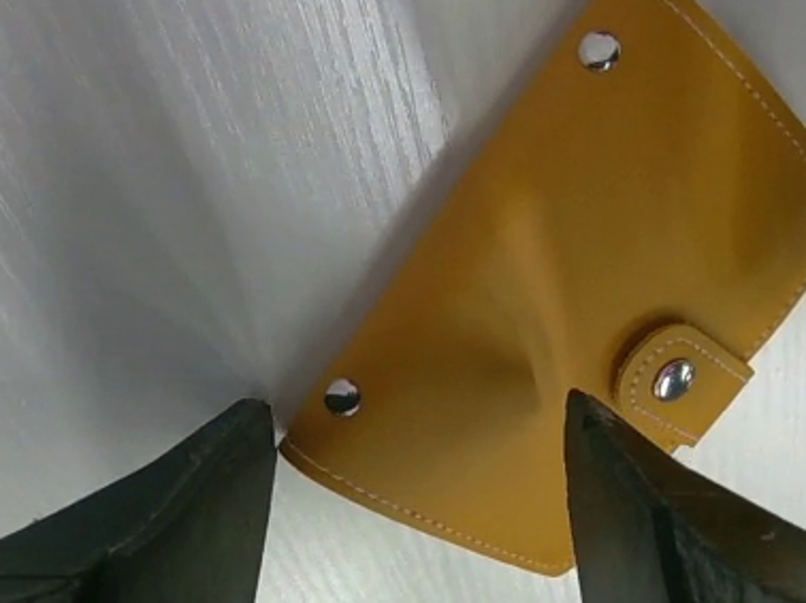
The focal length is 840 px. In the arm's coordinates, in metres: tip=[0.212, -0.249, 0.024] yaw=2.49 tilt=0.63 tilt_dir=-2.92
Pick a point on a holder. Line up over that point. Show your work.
Holder: pixel (570, 267)
Where the gripper would land: (414, 416)
Error right in the picture ≈ 0.030 m
Error up in the picture ≈ 0.024 m
Picture right, in the arm's axes = (cos(yaw), sin(yaw)) = (cos(2.49), sin(2.49)) = (-0.795, 0.606)
Picture up, in the arm's axes = (-sin(yaw), cos(yaw)) = (-0.606, -0.795)
Move = error right · picture right + error up · picture up = 0.030 · (-0.795, 0.606) + 0.024 · (-0.606, -0.795) = (-0.038, -0.001) m
New position = tip + move = (0.212, -0.249) + (-0.038, -0.001) = (0.174, -0.250) m
Distance to move = √((-0.038)² + (-0.001)²) = 0.038 m
Already lined up (within 0.02 m)? 0.038 ≥ 0.02, so no
